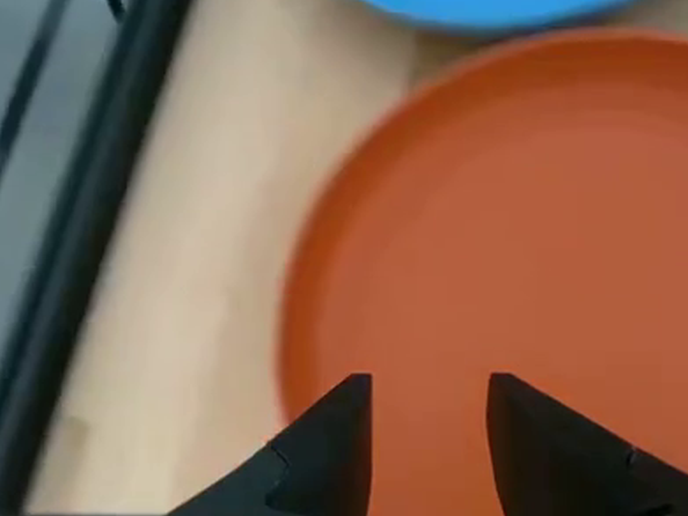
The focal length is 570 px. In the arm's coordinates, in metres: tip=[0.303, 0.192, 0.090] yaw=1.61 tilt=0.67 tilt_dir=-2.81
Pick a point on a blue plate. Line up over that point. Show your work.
Blue plate: pixel (526, 16)
Going straight down, the gripper lands at: (475, 435)
Gap right in the image ≈ 0.026 m
Gap up in the image ≈ 0.136 m
Image right, in the arm's axes = (cos(yaw), sin(yaw)) = (cos(1.61), sin(1.61)) = (-0.039, 0.999)
Image up, in the arm's axes = (-sin(yaw), cos(yaw)) = (-0.999, -0.039)
Move = gap right × image right + gap up × image up = 0.026 × (-0.039, 0.999) + 0.136 × (-0.999, -0.039) = (-0.137, 0.021) m
Goal = tip + move = (0.303, 0.192) + (-0.137, 0.021) = (0.166, 0.213) m
Length of the move = √((-0.137)² + 0.021²) = 0.139 m
Already lined up (within 0.02 m)? 0.139 ≥ 0.02, so no
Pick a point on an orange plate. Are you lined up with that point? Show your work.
Orange plate: pixel (620, 224)
Going straight down, the gripper lands at: (475, 435)
Gap right in the image ≈ 0.052 m
Gap up in the image ≈ 0.069 m
Image right, in the arm's axes = (cos(yaw), sin(yaw)) = (cos(1.61), sin(1.61)) = (-0.039, 0.999)
Image up, in the arm's axes = (-sin(yaw), cos(yaw)) = (-0.999, -0.039)
Move = gap right × image right + gap up × image up = 0.052 × (-0.039, 0.999) + 0.069 × (-0.999, -0.039) = (-0.071, 0.049) m
Goal = tip + move = (0.303, 0.192) + (-0.071, 0.049) = (0.232, 0.241) m
Length of the move = √((-0.071)² + 0.049²) = 0.086 m
Lined up (within 0.02 m)? 0.086 ≥ 0.02, so no
